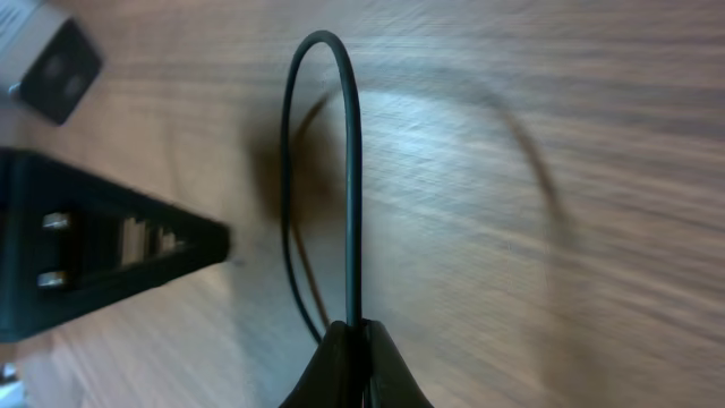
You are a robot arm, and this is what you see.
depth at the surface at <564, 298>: 12.2 cm
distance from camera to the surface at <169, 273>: 15.2 cm
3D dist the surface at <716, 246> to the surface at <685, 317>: 2.2 cm
